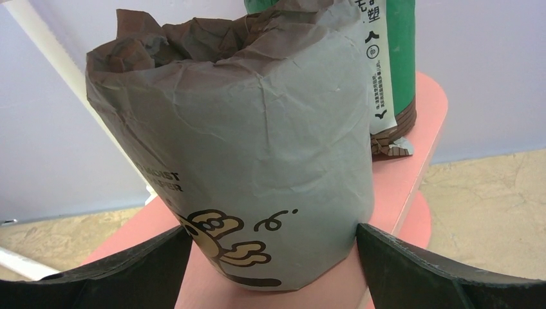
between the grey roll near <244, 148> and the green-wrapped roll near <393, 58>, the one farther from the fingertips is the green-wrapped roll.
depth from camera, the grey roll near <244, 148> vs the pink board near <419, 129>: closer
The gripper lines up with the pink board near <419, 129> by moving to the right.
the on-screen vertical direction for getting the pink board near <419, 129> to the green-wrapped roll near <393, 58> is up
